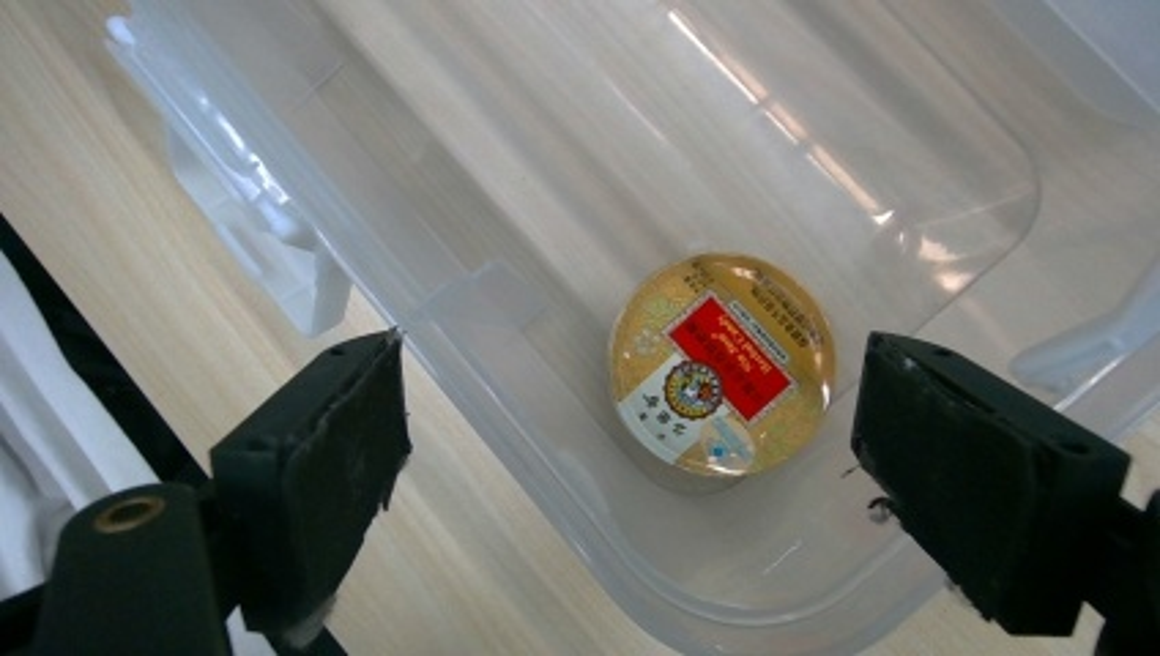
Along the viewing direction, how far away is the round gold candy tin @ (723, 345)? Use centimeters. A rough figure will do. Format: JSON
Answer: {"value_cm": 18}
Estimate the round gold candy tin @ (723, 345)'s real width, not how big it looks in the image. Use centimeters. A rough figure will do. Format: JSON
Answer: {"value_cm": 7}
